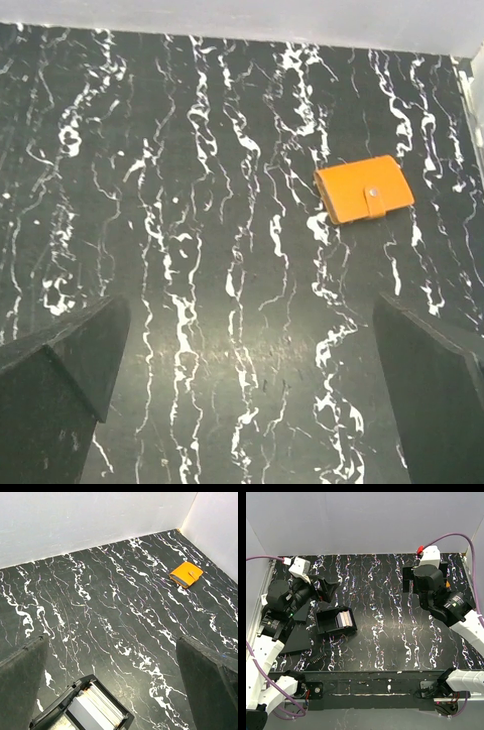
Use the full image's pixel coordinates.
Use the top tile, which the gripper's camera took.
**Question:** Compute the real length of the card holder at <364, 188>. Use centimetres. Reply in plain English.
**Answer:** Roughly 11.1 centimetres.

**Question:** Depth to the card holder at <364, 188>, please. Use centimetres. Reply in plain English.
**Answer:** 53.0 centimetres from the camera.

